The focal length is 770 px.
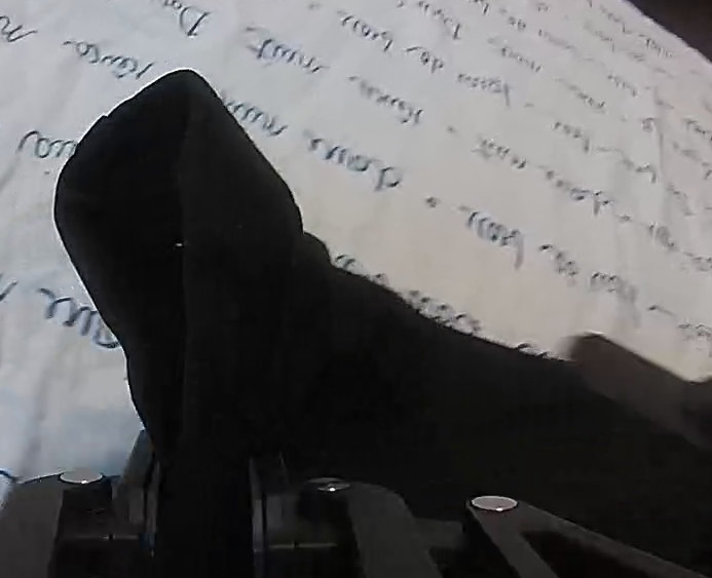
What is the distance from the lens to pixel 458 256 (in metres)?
0.349

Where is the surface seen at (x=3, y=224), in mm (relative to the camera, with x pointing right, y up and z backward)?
(-120, 22, -244)

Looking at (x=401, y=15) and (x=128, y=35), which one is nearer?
(x=128, y=35)

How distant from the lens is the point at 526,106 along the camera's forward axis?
47.2cm

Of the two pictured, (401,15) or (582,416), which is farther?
(401,15)

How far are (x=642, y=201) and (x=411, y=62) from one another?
0.569 ft

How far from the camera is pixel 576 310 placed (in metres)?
0.368

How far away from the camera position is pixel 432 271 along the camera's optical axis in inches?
13.13

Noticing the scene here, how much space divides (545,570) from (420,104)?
0.358m

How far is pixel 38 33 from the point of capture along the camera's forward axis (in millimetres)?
309

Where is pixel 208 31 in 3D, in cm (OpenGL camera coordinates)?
(-7.2, 13.0, -36.7)

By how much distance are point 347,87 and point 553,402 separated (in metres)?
0.196

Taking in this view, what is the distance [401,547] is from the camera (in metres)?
0.083

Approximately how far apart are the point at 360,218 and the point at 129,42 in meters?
0.135

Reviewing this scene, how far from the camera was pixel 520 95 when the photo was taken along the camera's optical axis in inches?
18.83

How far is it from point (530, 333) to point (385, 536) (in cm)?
26.6

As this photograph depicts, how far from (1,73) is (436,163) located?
0.697 ft

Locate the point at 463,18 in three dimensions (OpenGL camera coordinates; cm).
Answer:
(8.1, 18.9, -51.8)

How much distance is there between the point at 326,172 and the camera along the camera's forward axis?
1.109 ft

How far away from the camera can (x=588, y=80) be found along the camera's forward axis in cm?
55.6
